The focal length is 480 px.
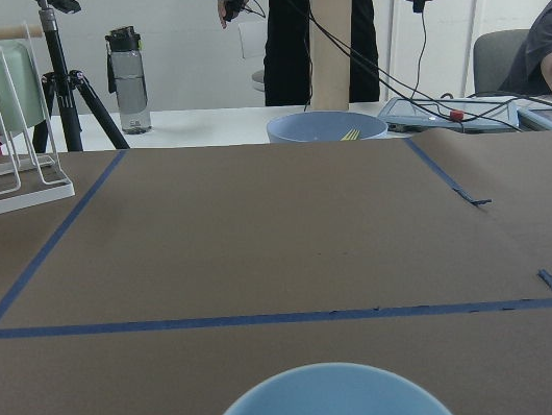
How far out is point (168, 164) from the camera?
0.62m

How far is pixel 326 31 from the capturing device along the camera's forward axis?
118.4 cm

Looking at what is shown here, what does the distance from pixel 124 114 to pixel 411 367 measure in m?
0.99

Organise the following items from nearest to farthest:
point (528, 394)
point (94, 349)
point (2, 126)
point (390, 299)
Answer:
point (528, 394) < point (94, 349) < point (390, 299) < point (2, 126)

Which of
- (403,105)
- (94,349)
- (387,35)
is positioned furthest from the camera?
(387,35)

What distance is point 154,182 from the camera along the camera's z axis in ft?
1.85

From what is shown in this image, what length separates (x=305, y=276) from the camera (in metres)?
0.38

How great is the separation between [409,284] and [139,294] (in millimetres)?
202

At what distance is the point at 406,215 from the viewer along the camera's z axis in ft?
1.53

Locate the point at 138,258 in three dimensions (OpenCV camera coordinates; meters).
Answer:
(-0.117, 0.043, 0.410)

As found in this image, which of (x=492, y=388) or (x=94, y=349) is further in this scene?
(x=94, y=349)

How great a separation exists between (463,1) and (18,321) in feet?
8.48

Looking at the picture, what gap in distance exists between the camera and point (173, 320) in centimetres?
33.1

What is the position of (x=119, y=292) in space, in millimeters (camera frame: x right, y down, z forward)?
(-118, 64, 364)

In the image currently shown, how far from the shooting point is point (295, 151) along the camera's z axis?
0.66 m

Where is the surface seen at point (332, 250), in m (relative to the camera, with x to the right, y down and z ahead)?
(0.048, 0.037, 0.411)

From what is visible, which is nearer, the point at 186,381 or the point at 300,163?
the point at 186,381

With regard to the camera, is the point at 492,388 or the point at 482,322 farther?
the point at 482,322

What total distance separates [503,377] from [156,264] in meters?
0.26

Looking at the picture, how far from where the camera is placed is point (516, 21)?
8.033 feet

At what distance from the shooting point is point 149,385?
278mm

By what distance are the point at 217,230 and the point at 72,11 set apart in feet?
1.96

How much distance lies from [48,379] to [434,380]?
224mm
